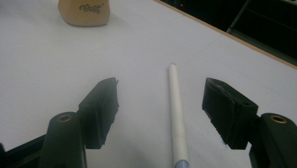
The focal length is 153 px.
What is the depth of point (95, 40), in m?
0.24
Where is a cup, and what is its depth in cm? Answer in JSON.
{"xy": [84, 11], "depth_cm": 24.2}
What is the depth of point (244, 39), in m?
1.47
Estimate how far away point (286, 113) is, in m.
0.22
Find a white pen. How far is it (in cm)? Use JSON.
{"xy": [176, 113], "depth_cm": 15.9}
